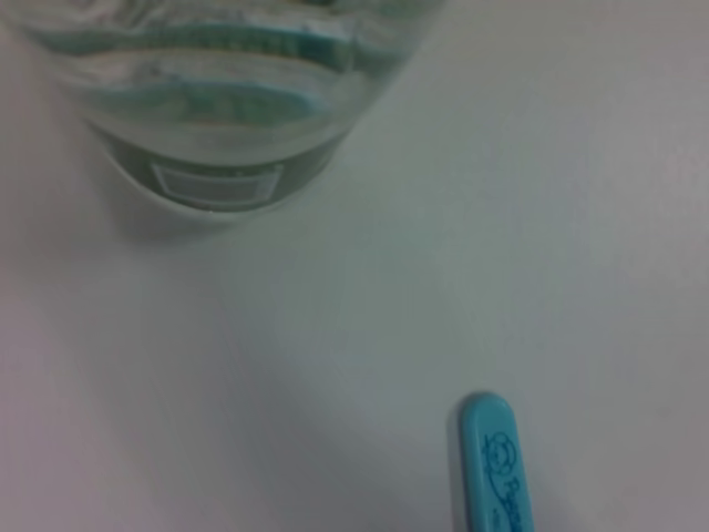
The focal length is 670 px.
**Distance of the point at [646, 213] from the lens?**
0.195 m

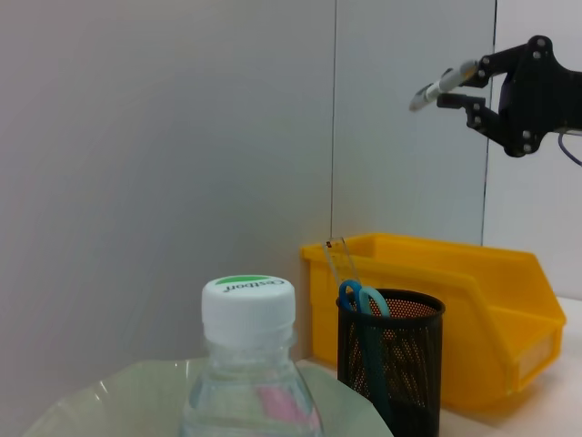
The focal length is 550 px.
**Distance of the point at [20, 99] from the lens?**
0.352 m

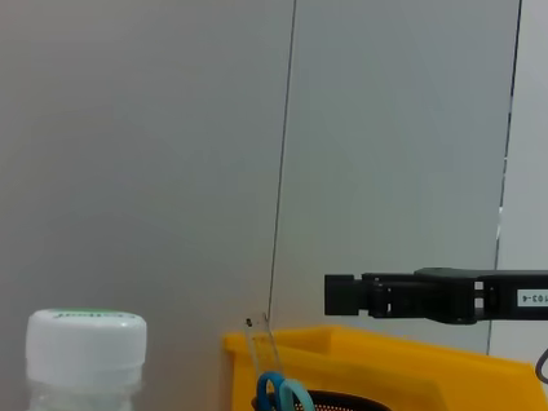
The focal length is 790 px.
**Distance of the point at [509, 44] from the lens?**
0.938 m

